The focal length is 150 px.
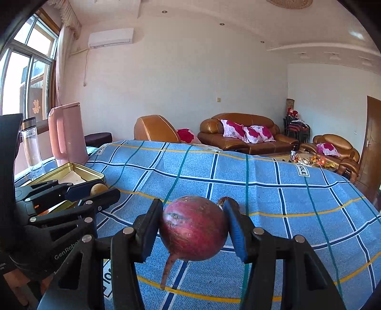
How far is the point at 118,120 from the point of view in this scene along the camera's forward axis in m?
2.19

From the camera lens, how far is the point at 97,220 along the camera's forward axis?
0.21 m

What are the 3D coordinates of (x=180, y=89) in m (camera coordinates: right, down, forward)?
(-0.213, -1.348, 2.375)

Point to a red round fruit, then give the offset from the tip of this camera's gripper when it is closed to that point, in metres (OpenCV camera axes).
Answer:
(193, 227), offset (0.000, 0.002, -0.047)

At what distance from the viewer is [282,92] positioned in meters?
3.27

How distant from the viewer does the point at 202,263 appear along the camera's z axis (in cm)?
15.5

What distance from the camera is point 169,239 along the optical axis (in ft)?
0.27

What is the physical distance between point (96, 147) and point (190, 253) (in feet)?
7.08

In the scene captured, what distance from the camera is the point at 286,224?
0.669 feet

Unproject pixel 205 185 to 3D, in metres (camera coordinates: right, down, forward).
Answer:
(0.029, 0.045, 0.312)

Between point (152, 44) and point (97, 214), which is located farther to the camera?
point (152, 44)

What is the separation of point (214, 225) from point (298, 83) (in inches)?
188.87

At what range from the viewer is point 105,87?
1871 mm

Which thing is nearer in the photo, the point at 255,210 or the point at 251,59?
the point at 255,210

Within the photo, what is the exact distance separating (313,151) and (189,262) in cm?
326.9

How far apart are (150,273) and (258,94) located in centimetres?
377.7

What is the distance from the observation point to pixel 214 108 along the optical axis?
275.1 cm

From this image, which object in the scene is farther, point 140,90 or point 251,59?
point 251,59
